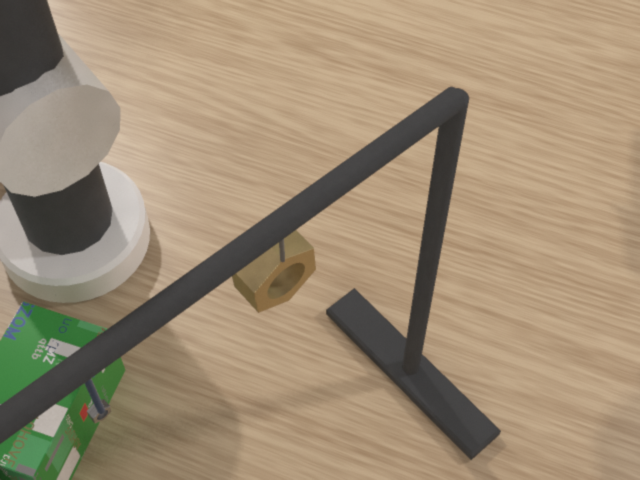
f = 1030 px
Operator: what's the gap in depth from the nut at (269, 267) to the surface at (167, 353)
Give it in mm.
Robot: 294
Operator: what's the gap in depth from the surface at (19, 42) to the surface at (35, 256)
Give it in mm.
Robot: 188
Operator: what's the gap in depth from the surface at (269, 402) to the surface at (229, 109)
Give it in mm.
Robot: 153
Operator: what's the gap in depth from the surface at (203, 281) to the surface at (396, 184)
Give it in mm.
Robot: 431
